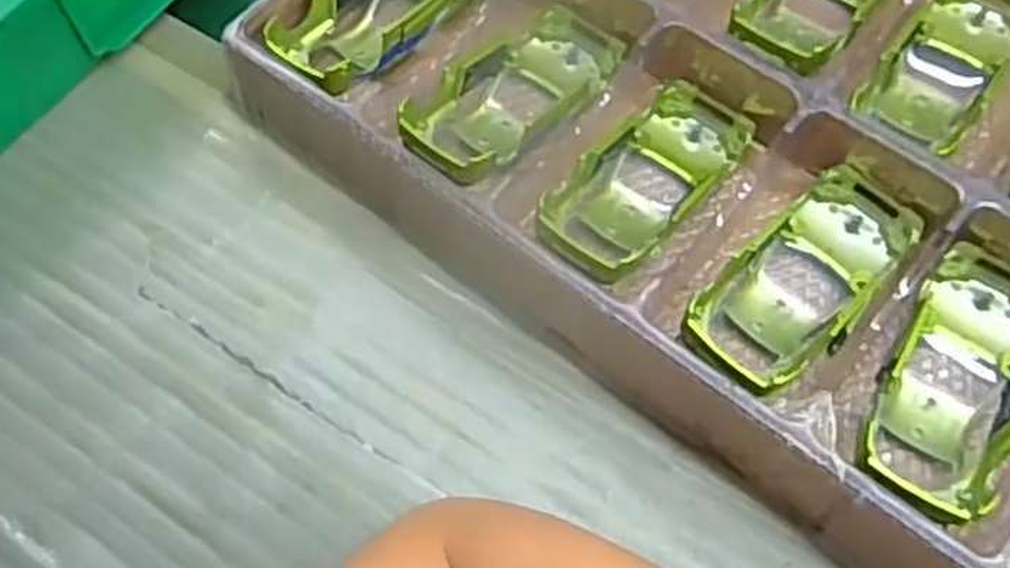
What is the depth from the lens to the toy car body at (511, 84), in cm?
47.6
